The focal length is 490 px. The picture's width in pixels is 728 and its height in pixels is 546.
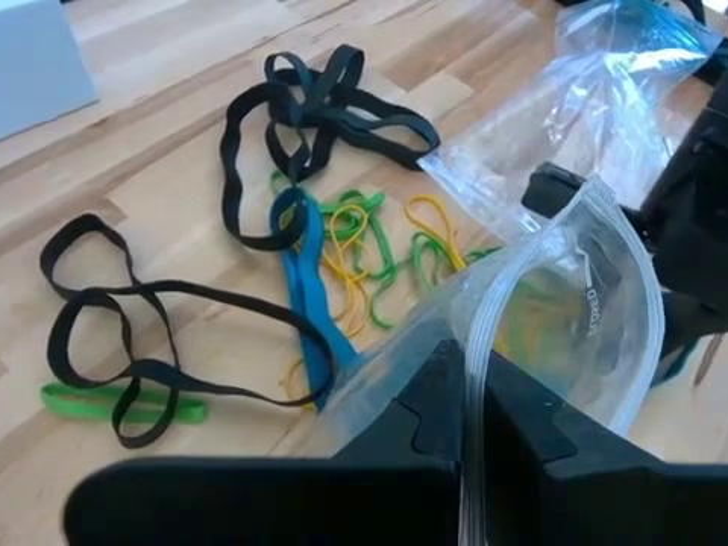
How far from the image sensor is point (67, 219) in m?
0.335

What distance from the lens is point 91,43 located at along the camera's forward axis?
436 millimetres

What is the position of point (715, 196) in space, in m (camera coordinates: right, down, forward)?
(0.162, -0.036, 0.214)

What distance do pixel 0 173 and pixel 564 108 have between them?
452mm

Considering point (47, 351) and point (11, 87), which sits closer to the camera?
point (47, 351)

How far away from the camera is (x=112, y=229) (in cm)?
32.3

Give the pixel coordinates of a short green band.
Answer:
[187, 411]

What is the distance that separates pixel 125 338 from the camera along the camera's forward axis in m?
0.283

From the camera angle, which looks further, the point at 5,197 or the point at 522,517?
the point at 5,197

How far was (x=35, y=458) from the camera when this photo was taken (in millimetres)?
254

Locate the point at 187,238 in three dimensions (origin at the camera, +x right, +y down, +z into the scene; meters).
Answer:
(-0.116, -0.023, 0.335)

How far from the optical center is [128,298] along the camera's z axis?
0.307 meters

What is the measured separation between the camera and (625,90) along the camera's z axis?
1.519 ft

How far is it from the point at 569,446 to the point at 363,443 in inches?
1.00

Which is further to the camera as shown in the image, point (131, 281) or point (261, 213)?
point (261, 213)

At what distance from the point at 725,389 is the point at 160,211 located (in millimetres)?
402

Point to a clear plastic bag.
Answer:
(578, 304)

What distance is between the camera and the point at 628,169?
0.406 m

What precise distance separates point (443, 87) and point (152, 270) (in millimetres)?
304
